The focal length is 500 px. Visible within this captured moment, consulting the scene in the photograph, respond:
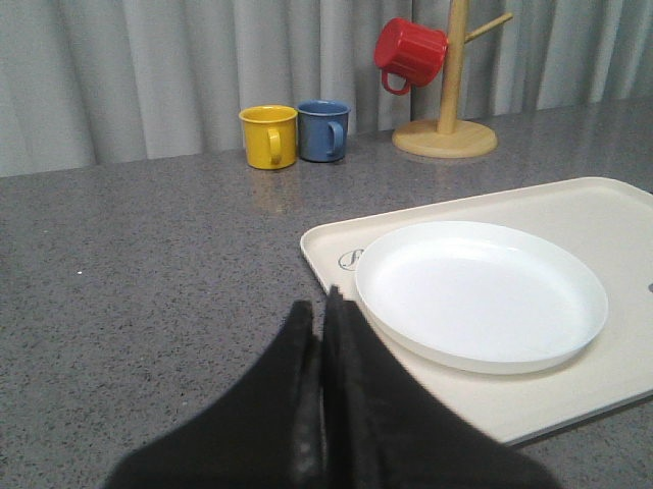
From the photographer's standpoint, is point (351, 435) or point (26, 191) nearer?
point (351, 435)

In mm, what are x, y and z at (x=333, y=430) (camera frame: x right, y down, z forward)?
(1, 39, 93)

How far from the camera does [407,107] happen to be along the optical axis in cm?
81.1

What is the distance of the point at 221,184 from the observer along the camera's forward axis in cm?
62.1

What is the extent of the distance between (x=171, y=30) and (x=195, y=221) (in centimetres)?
27.5

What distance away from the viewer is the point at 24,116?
629 mm

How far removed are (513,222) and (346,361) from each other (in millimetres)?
461

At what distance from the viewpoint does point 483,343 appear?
0.347 metres

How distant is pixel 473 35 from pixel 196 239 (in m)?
0.480

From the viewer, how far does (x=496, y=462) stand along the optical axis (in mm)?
60

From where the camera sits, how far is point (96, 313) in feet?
1.289

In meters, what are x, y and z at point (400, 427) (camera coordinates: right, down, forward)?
(0.010, 0.028, 0.068)

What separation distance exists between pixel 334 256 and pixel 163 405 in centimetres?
20.1

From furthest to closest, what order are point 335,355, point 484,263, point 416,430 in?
1. point 484,263
2. point 335,355
3. point 416,430

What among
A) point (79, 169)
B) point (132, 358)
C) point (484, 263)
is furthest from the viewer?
point (79, 169)

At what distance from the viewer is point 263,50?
27.41 inches

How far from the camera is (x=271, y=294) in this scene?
409 millimetres

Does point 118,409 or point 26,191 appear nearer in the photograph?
point 118,409

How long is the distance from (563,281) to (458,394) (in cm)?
15.1

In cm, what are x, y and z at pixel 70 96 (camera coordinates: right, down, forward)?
(-32.5, -15.9, 63.9)

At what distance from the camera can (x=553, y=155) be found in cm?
68.9

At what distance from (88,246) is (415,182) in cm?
37.0

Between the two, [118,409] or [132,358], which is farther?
[132,358]
